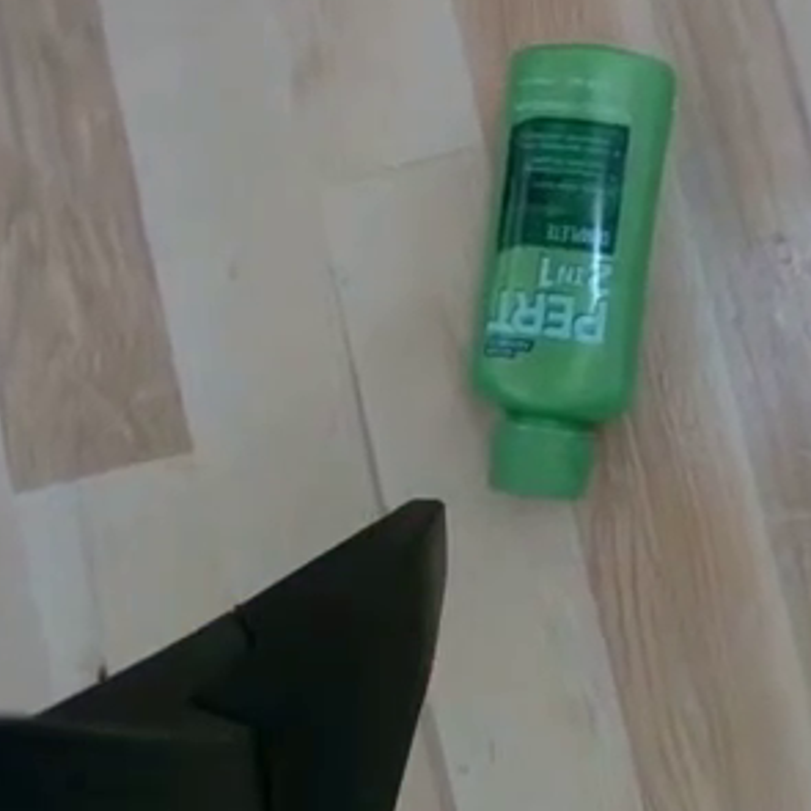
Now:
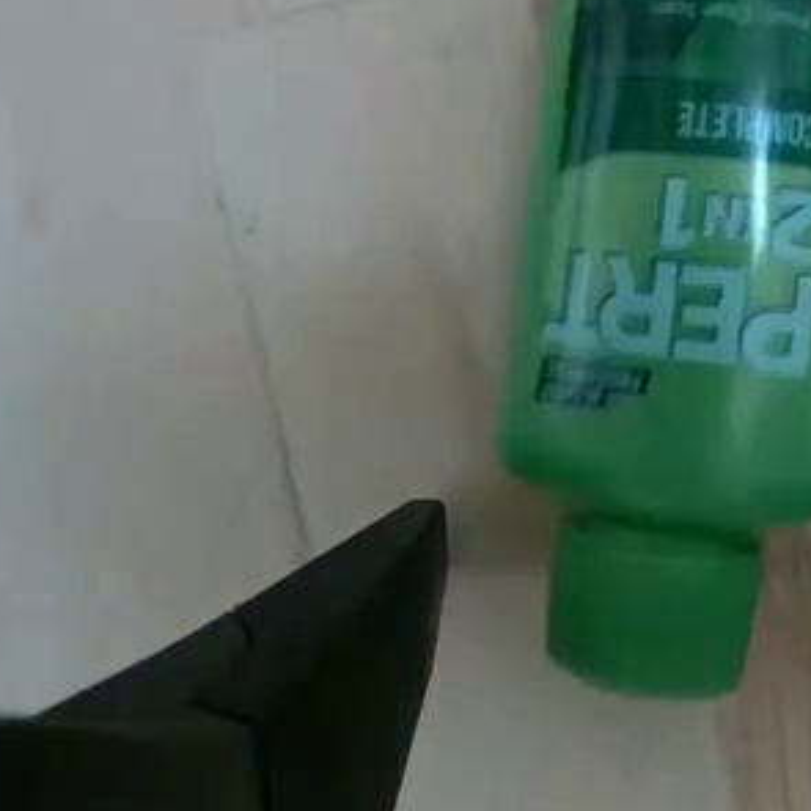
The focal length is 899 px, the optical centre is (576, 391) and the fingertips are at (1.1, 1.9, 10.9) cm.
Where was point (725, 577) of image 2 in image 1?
[575, 441]
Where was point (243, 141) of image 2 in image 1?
[344, 239]
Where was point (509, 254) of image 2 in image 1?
[476, 294]
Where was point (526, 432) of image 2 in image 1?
[479, 371]
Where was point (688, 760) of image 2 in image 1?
[562, 550]
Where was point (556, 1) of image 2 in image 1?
[498, 175]
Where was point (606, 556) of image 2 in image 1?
[517, 430]
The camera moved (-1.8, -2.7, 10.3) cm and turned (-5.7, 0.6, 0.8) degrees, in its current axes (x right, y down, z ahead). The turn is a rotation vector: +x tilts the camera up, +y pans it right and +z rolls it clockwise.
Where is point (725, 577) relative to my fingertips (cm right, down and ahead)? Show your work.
Same point in image 1: (575, 441)
Lens distortion: small
Corrected for the turn = (575, 441) rotated by (5.7, -0.6, -0.8) degrees = (566, 352)
Parallax in y = 352 - 577 = -225 px
Pixels from centre = 352 - 391 = -39 px
Depth = (focal length · move down - pixels from centre · move ahead) / parallax = (899 · (-2.7) - (-39) · 10.3) / (-225) = (-2427.3 - (-401.7)) / (-225) = -2025.6 / (-225) = 9.0 cm
Right of the camera = (x - centre x) · depth / focal length = (725 - 576) · 9.0 / 899 = 1.5 cm
Down from the camera = (y - centre y) · depth / focal length = (577 - 391) · 9.0 / 899 = 1.9 cm
From the fingertips = (right, down, depth) - fingertips = (1.5, 1.9, 9.0) - (1.1, 1.9, 10.9) = (0.4, 0.0, -1.9) cm
If I closed now, would that point be between the fingertips? yes
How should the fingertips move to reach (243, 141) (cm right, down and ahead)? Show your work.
Same point in image 1: (344, 239)
Lens distortion: small
Corrected for the turn = (344, 239) rotated by (5.7, -0.6, -0.8) degrees = (326, 148)
Parallax in x = 326 - 243 = 83 px
Pixels from centre = 326 - 576 = -250 px
Depth = (focal length · move right - pixels from centre · move ahead) / parallax = (899 · (-1.8) - (-250) · 10.3) / 83 = (-1618.2 - (-2575)) / 83 = 956.8 / 83 = 11.5 cm
Right of the camera = (x - centre x) · depth / focal length = (243 - 576) · 11.5 / 899 = -4.3 cm
Down from the camera = (y - centre y) · depth / focal length = (141 - 391) · 11.5 / 899 = -3.2 cm
From the fingertips = (right, down, depth) - fingertips = (-4.3, -3.2, 11.5) - (1.1, 1.9, 10.9) = (-5.4, -5.1, 0.6) cm
If I closed now, would that point be between the fingertips? no
